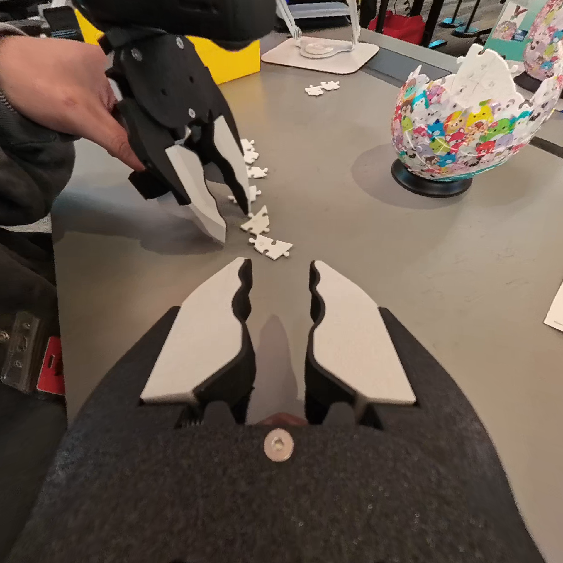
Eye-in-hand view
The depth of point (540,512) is 13.3 cm.
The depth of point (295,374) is 18.0 cm.
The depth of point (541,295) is 20.1 cm.
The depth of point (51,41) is 16.4 cm.
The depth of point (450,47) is 225.6 cm.
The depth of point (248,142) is 35.1 cm.
